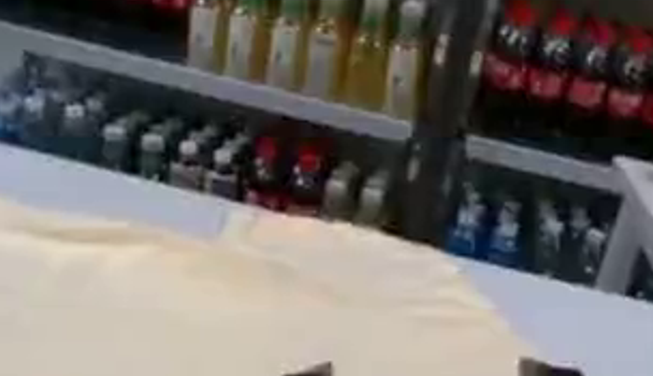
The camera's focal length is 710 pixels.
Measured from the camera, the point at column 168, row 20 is 4.4 feet away.
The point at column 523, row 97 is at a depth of 4.1 feet.
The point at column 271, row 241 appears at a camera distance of 1.7 feet.
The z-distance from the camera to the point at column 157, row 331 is 1.3 feet.
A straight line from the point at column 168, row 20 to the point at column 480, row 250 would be 2.3 feet long.
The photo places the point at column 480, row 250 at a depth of 4.3 feet.
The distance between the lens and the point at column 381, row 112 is 4.2 feet.
